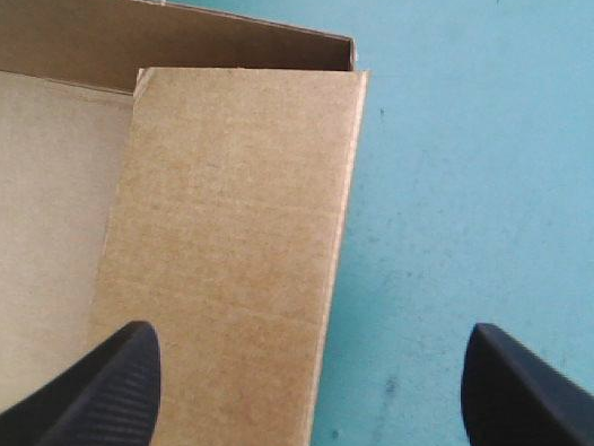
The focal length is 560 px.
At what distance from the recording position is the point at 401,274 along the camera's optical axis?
0.982 ft

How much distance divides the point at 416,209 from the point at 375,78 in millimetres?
75

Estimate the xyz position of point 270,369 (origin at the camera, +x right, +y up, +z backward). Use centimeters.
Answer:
(-0.9, -5.0, -19.0)

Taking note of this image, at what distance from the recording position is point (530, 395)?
0.090m

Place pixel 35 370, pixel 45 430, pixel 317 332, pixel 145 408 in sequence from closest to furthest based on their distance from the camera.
pixel 45 430 → pixel 145 408 → pixel 317 332 → pixel 35 370

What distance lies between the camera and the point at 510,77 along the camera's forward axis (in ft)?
0.995

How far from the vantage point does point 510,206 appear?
0.985ft

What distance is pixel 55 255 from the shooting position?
0.982 feet

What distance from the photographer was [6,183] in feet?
0.988

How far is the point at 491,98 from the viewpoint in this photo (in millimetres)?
303

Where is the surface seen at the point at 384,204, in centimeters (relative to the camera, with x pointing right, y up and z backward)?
(4.7, 1.0, -30.1)

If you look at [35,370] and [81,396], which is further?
[35,370]

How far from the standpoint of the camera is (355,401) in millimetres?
296

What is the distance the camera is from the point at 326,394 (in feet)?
0.972

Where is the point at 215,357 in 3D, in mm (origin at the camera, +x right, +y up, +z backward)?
(-29, -47, -196)

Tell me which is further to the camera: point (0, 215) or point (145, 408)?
point (0, 215)

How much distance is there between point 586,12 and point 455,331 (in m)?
0.188

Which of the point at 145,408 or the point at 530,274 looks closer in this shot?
the point at 145,408

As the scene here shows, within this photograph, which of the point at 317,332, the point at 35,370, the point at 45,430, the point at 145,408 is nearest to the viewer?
the point at 45,430

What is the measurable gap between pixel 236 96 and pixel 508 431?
0.147m

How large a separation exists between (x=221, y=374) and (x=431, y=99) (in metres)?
0.190

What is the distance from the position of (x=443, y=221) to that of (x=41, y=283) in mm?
216

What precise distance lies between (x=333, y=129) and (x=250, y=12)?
0.149m
